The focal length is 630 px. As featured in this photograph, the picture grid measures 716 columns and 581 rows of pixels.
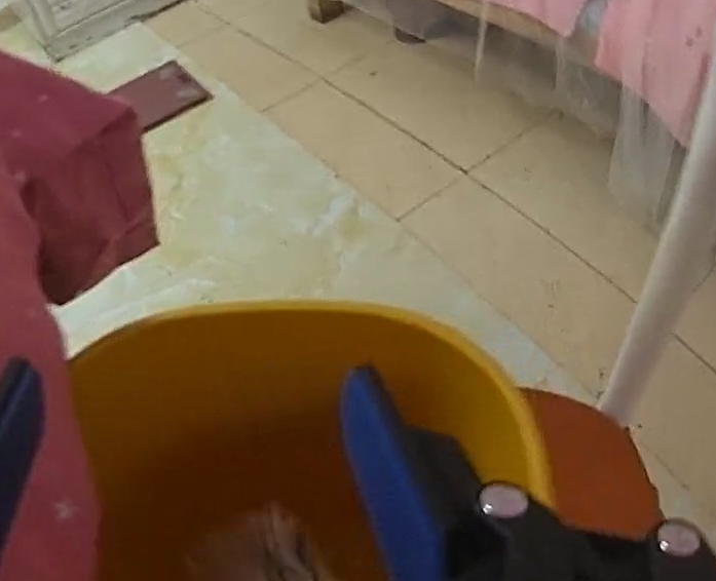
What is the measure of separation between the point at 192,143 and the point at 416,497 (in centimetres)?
143.1

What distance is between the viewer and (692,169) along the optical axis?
0.30 meters

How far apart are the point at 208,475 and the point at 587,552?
0.30 metres

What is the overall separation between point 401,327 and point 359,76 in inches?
53.11

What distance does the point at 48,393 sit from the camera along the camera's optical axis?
216 mm

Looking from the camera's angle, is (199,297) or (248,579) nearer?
(248,579)

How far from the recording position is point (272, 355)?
28.6 centimetres

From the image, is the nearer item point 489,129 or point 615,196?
point 615,196

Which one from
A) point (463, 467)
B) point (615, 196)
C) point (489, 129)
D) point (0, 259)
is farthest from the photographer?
point (489, 129)

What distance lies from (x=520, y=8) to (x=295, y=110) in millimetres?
597

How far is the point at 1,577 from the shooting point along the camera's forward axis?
139 millimetres

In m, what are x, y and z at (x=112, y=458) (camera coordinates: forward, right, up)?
(0.286, -0.116, -0.085)

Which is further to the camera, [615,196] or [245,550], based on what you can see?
[615,196]

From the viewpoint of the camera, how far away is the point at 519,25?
1.12 meters

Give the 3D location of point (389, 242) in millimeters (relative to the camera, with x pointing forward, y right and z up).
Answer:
(1158, 59, 86)

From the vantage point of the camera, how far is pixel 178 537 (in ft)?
1.16

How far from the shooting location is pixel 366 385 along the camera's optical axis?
11.1 centimetres

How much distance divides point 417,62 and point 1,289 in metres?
1.43

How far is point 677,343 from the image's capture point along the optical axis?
3.128ft

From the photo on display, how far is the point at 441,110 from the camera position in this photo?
1.38 metres

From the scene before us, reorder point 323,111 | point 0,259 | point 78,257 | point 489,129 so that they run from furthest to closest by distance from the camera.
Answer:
point 323,111 → point 489,129 → point 78,257 → point 0,259

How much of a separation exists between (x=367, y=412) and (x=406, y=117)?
1330mm

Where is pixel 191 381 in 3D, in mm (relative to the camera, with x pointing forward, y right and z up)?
(291, -77, -44)
